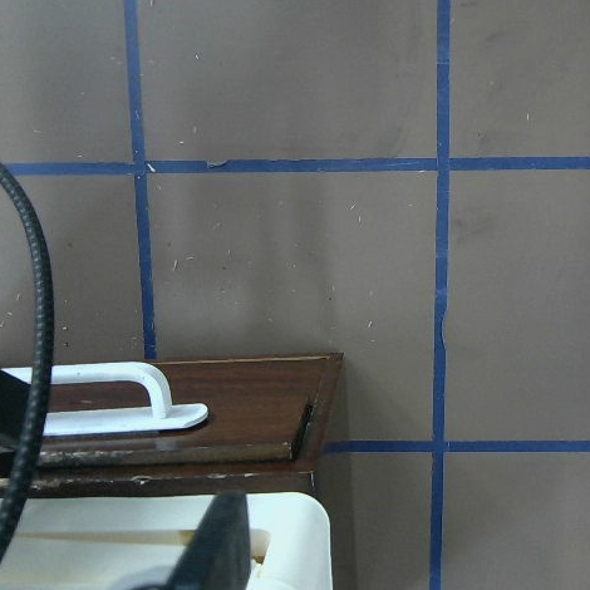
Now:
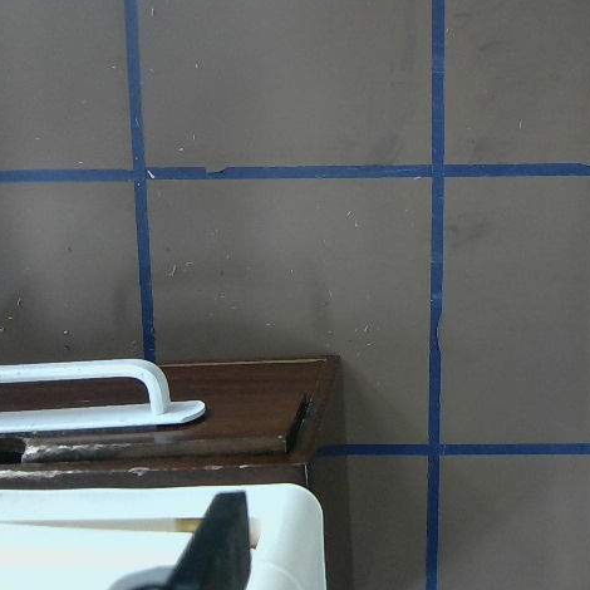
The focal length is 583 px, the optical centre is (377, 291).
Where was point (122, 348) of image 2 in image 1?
[122, 343]
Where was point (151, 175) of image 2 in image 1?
[151, 168]
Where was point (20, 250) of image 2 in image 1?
[19, 245]
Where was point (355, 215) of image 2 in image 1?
[359, 209]
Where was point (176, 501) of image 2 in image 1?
[178, 511]
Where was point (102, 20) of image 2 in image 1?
[100, 10]
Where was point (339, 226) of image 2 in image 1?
[343, 221]
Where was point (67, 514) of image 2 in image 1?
[67, 518]
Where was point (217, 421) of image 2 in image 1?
[221, 425]
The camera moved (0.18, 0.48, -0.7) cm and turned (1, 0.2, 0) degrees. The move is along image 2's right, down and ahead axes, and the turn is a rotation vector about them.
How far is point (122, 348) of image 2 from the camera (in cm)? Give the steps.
Match in image 1: (122, 343)
Lens distortion: small
With the camera's turn undone = (122, 343) rotated by (-1, -0.2, 0) degrees = (119, 353)
Disparity in y = 353 - 348 = 5 px, too small to triangulate
Estimated depth ≈ 49.9 cm
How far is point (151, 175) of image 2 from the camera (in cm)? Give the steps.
Match in image 1: (151, 168)
Lens distortion: small
With the camera's turn undone = (151, 168) rotated by (-1, -0.2, 0) degrees = (149, 178)
Disparity in y = 178 - 175 = 3 px, too small to triangulate
Estimated depth ≈ 47.8 cm
